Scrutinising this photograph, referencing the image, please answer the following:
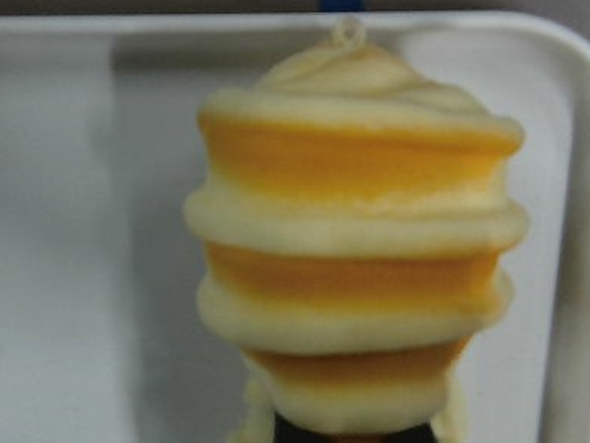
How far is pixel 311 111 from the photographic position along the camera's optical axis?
11.2cm

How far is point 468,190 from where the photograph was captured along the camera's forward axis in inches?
4.70

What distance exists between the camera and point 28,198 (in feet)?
0.558

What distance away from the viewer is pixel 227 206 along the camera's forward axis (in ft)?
0.397

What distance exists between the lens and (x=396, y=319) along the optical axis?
4.70 inches

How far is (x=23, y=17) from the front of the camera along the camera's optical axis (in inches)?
5.78

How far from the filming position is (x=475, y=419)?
0.646ft

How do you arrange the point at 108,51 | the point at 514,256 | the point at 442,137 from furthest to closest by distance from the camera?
the point at 514,256 > the point at 108,51 > the point at 442,137

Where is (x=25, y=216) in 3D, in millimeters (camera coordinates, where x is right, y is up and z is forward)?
(-65, 1, 172)

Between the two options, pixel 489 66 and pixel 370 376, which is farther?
pixel 489 66

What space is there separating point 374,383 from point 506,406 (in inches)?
3.43

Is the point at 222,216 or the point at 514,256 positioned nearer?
the point at 222,216

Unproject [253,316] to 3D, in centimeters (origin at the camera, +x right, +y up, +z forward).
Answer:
(-0.7, -1.6, 12.1)

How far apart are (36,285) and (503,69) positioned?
12.4 centimetres

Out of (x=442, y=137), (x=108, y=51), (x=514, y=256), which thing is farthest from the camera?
(x=514, y=256)

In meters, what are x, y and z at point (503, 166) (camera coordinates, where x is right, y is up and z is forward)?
(0.036, 0.010, 0.122)

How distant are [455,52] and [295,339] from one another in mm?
78

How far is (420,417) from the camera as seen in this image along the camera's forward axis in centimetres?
12.7

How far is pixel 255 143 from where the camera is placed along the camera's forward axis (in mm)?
116

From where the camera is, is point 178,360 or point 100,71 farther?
point 178,360

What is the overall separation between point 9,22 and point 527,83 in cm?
11.4

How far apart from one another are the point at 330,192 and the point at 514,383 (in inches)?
4.13

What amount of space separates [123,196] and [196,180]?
1.8cm
